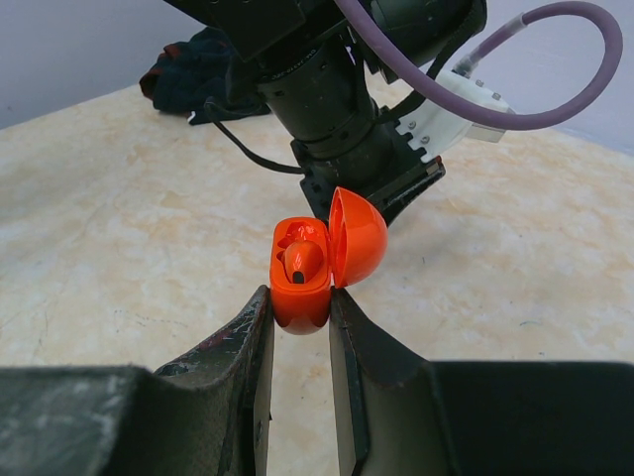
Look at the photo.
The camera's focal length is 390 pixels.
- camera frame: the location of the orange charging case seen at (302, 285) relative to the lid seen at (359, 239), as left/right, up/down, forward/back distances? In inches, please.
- 0.7 in to the left / 0.6 in down / 0.0 in forward.
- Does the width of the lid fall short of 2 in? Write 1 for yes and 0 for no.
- 1
